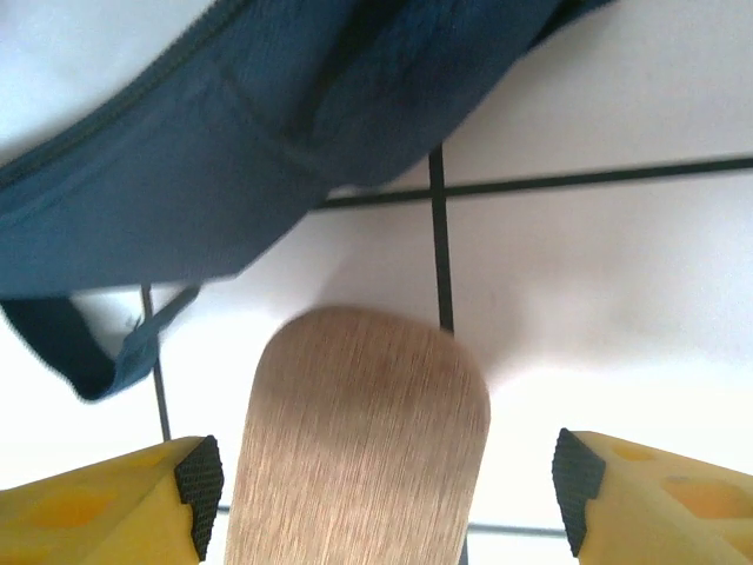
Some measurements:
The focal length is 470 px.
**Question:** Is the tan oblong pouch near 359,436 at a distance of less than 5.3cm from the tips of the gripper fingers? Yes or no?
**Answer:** yes

